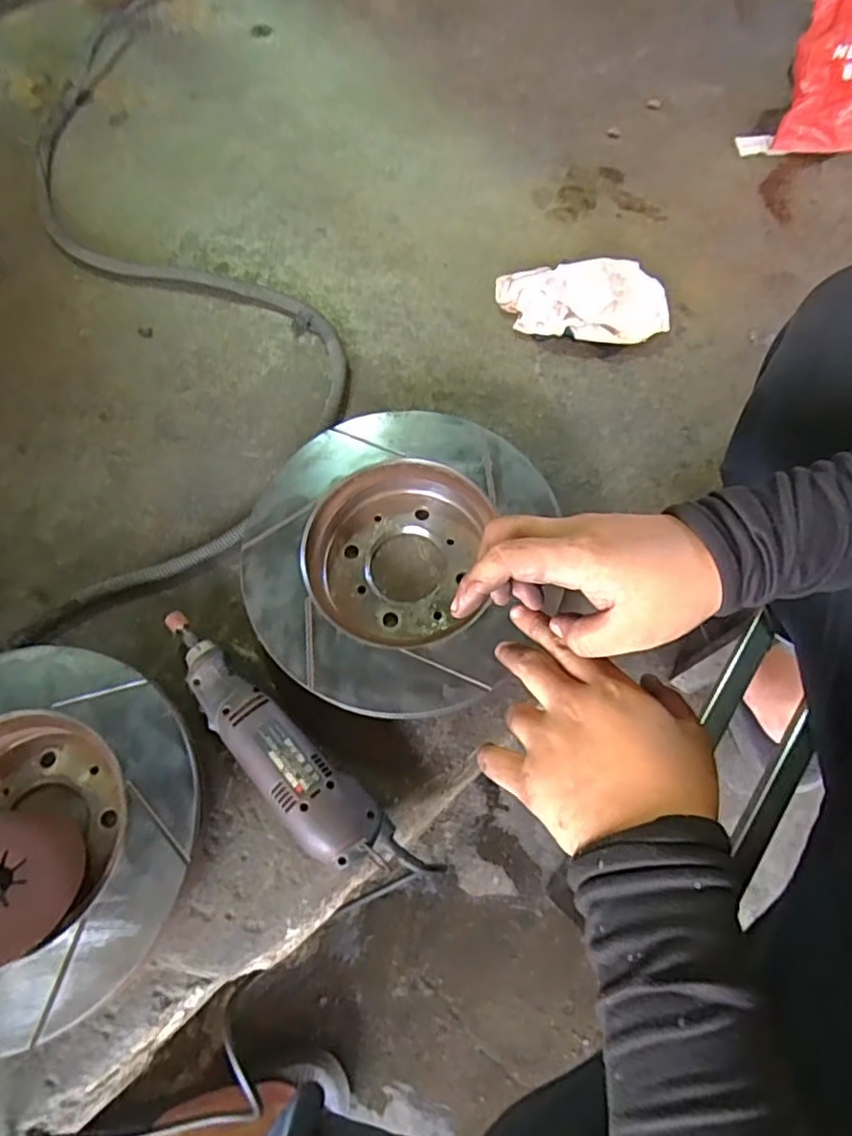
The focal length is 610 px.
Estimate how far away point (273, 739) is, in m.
0.43
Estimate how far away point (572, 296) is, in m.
0.57
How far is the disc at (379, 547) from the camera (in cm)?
50.1
